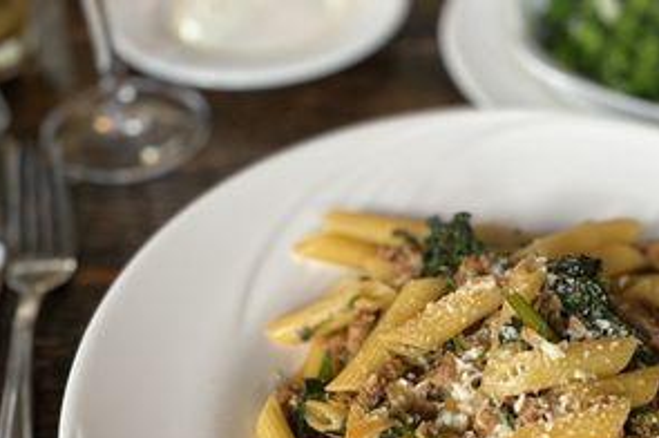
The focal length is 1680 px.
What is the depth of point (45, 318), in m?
0.685
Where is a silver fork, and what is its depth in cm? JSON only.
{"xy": [14, 432], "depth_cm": 62.6}
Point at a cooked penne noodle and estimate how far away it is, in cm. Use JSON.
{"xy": [555, 365], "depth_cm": 55.8}
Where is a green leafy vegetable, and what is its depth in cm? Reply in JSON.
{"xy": [586, 296], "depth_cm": 57.9}
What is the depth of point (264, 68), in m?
0.782
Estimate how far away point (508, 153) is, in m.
0.685
